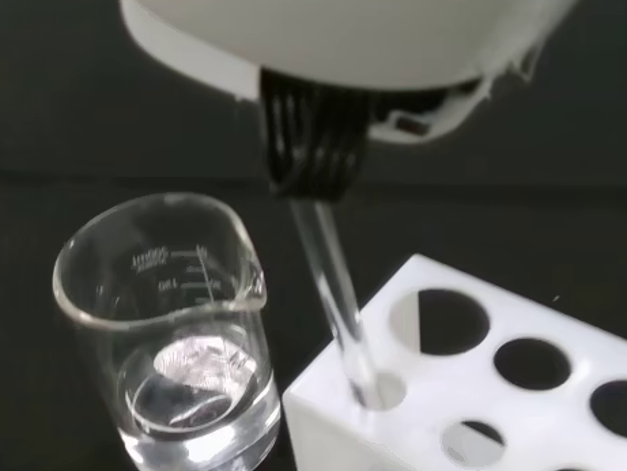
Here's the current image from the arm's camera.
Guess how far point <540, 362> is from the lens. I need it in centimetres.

34.7 cm

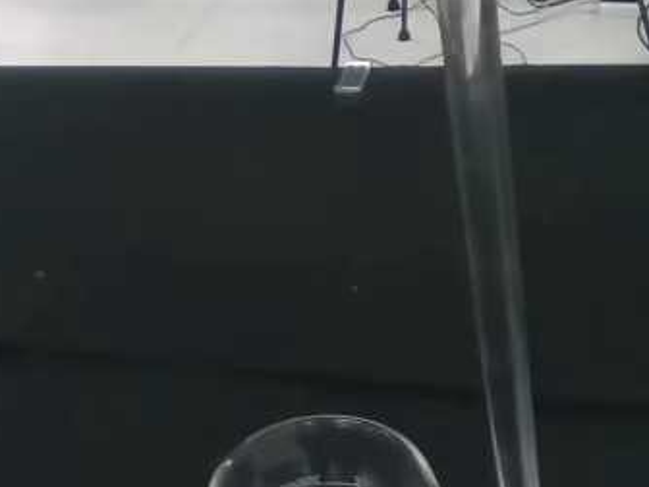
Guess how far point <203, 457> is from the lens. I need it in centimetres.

50.9 cm

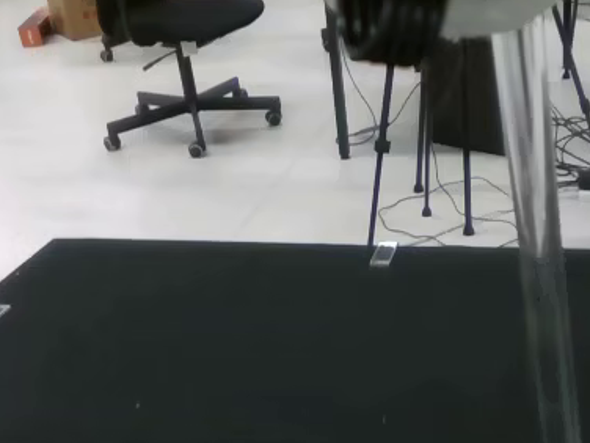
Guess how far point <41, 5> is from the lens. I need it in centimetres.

600.6 cm

